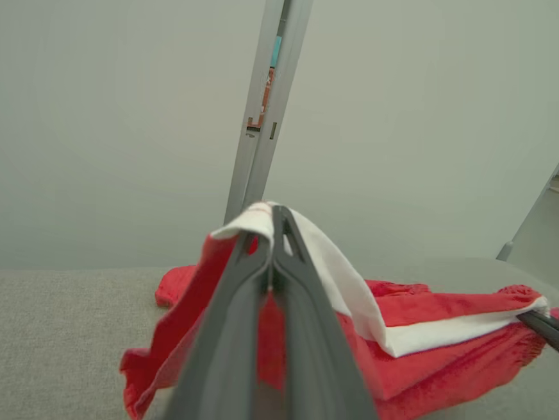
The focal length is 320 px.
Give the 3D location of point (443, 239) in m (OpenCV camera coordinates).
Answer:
(0.499, 0.089, 0.974)

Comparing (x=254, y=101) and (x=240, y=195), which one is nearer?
(x=254, y=101)

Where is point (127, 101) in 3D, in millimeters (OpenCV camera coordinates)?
(-253, -181, 497)

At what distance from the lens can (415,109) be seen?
0.713m

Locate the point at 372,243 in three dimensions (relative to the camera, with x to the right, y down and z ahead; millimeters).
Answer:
(254, 89, 868)

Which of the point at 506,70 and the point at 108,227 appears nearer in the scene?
the point at 108,227

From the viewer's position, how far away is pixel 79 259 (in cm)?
59.5

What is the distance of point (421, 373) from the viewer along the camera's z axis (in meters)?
0.200

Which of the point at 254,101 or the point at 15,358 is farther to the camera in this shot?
the point at 254,101

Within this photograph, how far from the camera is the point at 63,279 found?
1.018 feet

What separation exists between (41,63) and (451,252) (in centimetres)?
112.6

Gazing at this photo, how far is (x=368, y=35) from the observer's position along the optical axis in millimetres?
595

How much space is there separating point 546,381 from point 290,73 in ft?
1.846

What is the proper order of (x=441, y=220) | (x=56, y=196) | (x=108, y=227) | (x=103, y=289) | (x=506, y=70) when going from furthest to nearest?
(x=441, y=220) > (x=506, y=70) > (x=108, y=227) > (x=56, y=196) > (x=103, y=289)

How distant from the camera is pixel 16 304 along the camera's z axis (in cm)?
26.5

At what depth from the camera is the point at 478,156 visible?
85.6 cm

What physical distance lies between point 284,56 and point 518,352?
52.7 cm

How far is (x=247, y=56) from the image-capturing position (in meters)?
0.532

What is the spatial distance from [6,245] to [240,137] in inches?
18.78

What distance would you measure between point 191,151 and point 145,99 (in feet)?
0.394

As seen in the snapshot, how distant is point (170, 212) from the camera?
61.9 centimetres

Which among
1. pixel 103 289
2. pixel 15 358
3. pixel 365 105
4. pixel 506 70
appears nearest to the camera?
pixel 15 358

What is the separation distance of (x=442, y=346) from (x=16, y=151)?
0.622m
